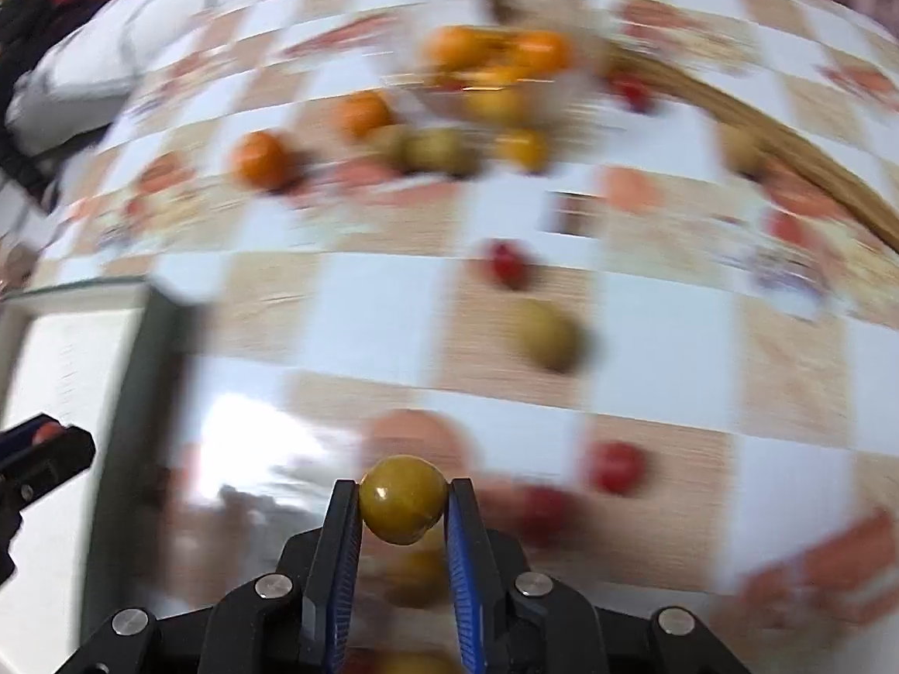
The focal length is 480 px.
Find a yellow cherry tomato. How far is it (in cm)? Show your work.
Position in the image: (403, 500)
Edges: (370, 529), (434, 465)
Span in the image = sqrt((434 - 370)^2 + (529 - 465)^2) = 91 px
Real span ≈ 2.2 cm
Depth = focal length * real span / span in the image = 480 * 2.2 / 91 = 11.6 cm
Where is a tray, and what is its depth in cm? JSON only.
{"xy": [63, 357], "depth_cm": 27.7}
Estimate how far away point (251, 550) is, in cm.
19.8
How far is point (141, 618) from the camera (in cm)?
6.2
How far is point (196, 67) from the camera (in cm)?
36.8
